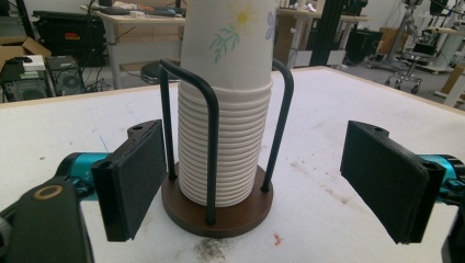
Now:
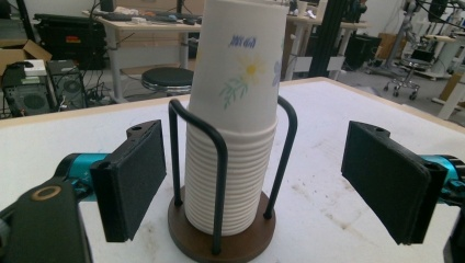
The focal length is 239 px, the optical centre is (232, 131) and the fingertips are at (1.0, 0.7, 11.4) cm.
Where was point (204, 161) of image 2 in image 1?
[196, 124]
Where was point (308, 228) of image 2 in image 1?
[307, 202]
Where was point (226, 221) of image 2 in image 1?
[220, 191]
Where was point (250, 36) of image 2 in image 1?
out of view
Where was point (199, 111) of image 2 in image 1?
[189, 67]
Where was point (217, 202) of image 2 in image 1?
[210, 165]
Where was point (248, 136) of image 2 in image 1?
[241, 93]
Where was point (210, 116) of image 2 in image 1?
[200, 72]
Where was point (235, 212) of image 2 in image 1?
[229, 180]
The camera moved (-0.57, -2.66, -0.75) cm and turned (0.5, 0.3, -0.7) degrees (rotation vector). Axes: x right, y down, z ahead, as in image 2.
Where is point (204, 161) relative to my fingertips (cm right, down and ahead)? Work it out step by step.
In image 1: (196, 124)
Lens distortion: small
Corrected for the turn = (196, 124) rotated by (-0.5, -0.3, 0.7) degrees = (195, 126)
Parallax in y = 126 - 161 = -35 px
Pixels from centre = 126 - 131 = -5 px
Depth = (focal length * move down - pixels from centre * move ahead) / parallax = (239 * (-2.66) - (-5) * (-0.75)) / (-35) = (-635.74 - 3.75) / (-35) = -639.49 / (-35) = 18.3 cm
Right of the camera = (x - centre x) * depth / focal length = (204 - 232) * 18.3 / 239 = -2.1 cm
Down from the camera = (y - centre y) * depth / focal length = (161 - 131) * 18.3 / 239 = 2.3 cm
Offset = (right, down, depth) - fingertips = (-2.1, 2.3, 18.3) - (1.0, 0.7, 11.4) = (-3.1, 1.6, 6.9) cm
Between the fingers? no
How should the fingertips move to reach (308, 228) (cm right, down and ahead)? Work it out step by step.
In image 1: (307, 202)
Lens distortion: small
Corrected for the turn = (307, 202) rotated by (-0.5, -0.3, 0.7) degrees = (305, 205)
Parallax in y = 205 - 228 = -23 px
Pixels from centre = 205 - 131 = 74 px
Depth = (focal length * move down - pixels from centre * move ahead) / parallax = (239 * (-2.66) - 74 * (-0.75)) / (-23) = (-635.74 - (-55.5)) / (-23) = -580.24 / (-23) = 25.2 cm
Right of the camera = (x - centre x) * depth / focal length = (308 - 232) * 25.2 / 239 = 8.0 cm
Down from the camera = (y - centre y) * depth / focal length = (228 - 131) * 25.2 / 239 = 10.2 cm
Offset = (right, down, depth) - fingertips = (8.0, 10.2, 25.2) - (1.0, 0.7, 11.4) = (7.0, 9.5, 13.8) cm
Between the fingers? no
